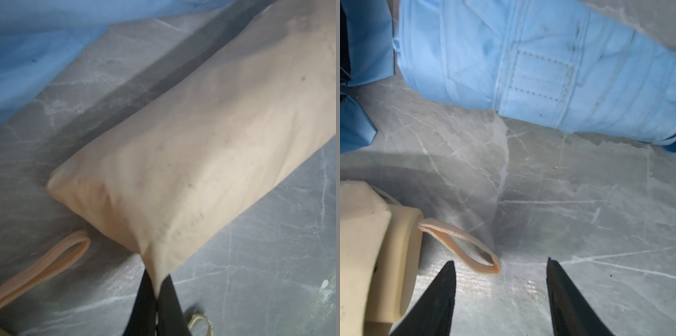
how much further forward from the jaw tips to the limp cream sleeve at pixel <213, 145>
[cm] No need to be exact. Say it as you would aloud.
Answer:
One centimetre
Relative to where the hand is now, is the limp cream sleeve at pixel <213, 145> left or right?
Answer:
Right
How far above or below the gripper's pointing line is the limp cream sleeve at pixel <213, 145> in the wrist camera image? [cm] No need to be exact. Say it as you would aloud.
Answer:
Six centimetres up
